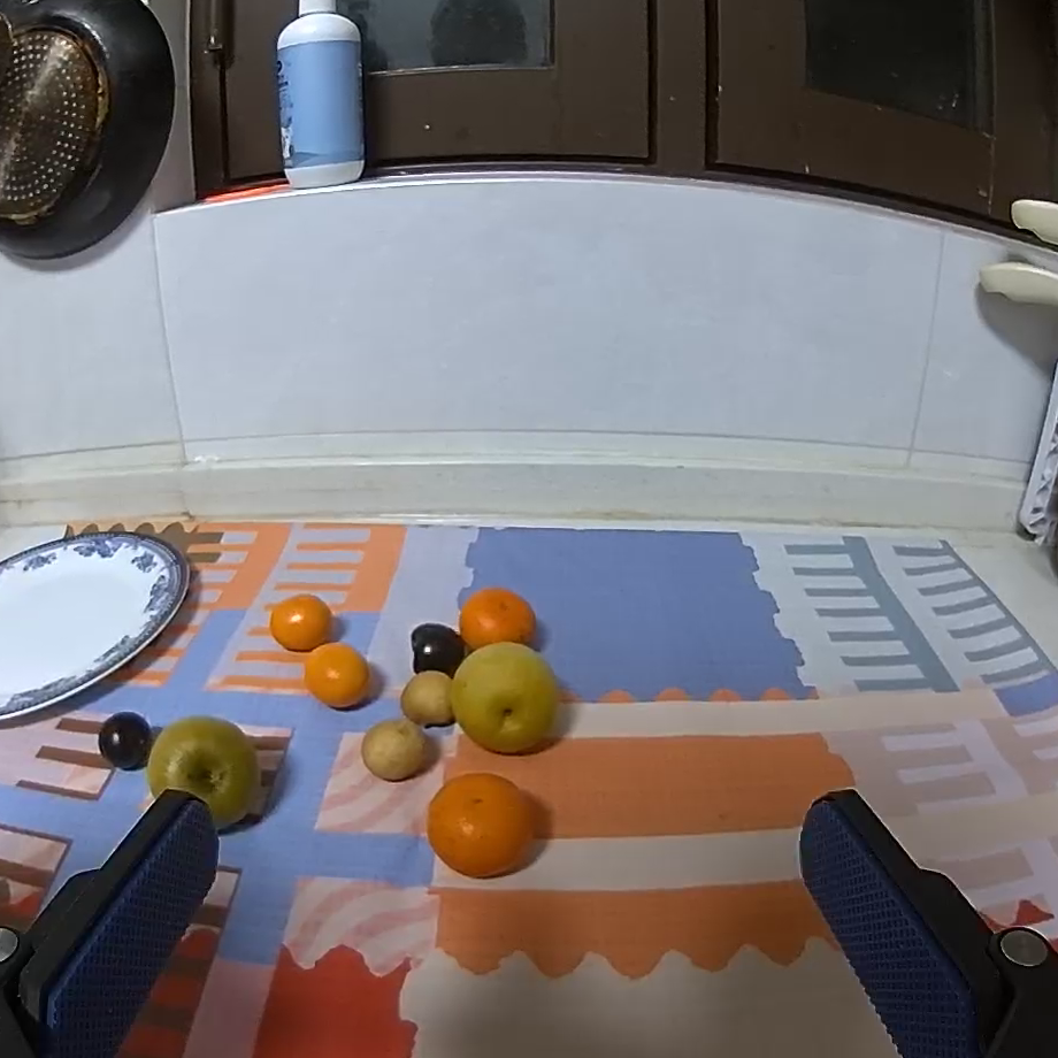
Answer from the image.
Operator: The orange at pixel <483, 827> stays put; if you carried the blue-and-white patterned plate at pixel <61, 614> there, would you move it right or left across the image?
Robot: Right.
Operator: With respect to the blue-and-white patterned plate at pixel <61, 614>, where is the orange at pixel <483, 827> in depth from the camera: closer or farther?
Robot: Closer.
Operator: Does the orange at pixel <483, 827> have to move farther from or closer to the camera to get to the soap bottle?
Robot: Farther.
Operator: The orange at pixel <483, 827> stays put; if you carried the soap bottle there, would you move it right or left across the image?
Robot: Right.
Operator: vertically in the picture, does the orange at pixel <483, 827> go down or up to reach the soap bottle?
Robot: Up.
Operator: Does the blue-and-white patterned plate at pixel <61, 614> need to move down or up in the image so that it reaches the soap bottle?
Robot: Up.
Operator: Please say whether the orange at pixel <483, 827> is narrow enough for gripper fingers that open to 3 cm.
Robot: No.
